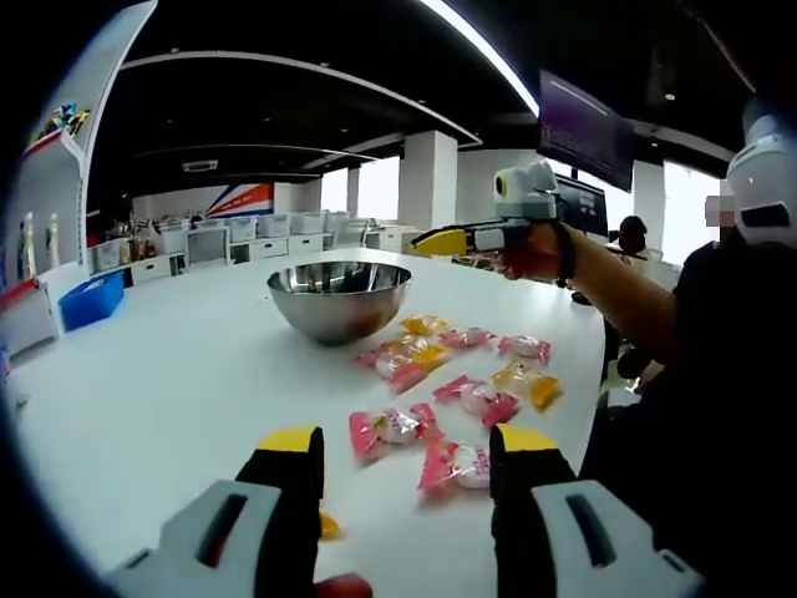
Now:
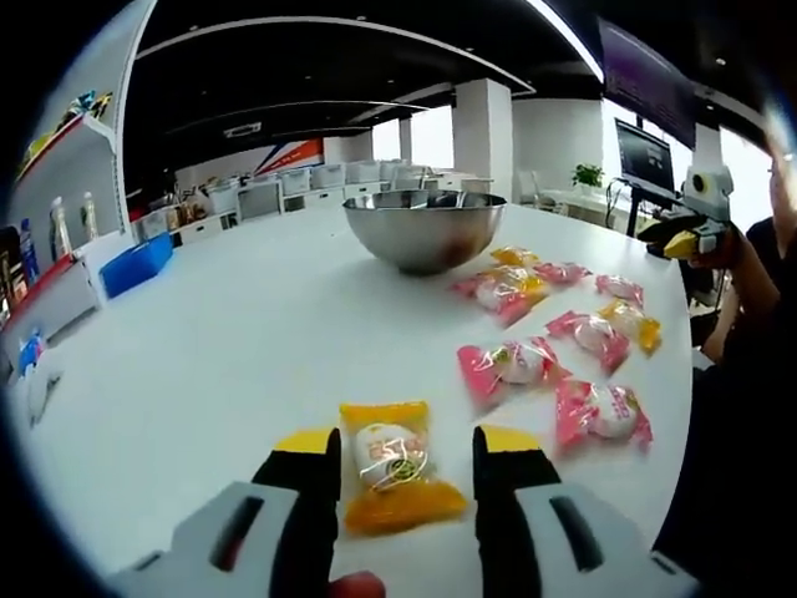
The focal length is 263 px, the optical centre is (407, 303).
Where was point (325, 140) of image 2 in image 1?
[276, 185]
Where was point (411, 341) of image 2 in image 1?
[314, 406]
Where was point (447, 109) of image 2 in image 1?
[396, 160]
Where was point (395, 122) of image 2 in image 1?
[344, 171]
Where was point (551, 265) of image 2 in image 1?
[454, 332]
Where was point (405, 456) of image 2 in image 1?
hidden
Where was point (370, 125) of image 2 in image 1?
[320, 172]
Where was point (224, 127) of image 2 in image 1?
[184, 160]
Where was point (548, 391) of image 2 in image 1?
[421, 450]
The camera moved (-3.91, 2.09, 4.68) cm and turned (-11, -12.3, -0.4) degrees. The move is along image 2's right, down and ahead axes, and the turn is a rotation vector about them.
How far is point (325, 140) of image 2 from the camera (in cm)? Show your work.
Match in image 1: (276, 185)
Lens distortion: too large to triangulate
Depth by eye ~ 582.2 cm
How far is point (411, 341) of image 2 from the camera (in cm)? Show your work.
Match in image 1: (314, 406)
Lens distortion: too large to triangulate
Depth by eye ~ 20.3 cm
